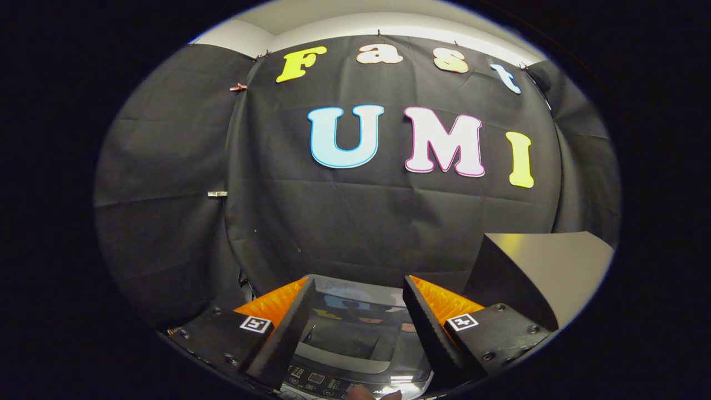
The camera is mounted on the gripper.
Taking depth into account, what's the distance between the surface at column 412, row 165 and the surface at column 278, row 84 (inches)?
34.6 in.

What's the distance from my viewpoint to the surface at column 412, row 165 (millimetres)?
664 mm.

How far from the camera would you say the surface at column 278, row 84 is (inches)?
27.2 in.

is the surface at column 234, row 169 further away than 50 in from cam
No.

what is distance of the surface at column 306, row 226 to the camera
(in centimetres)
74.4 cm.

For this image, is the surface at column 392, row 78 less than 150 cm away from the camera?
Yes.

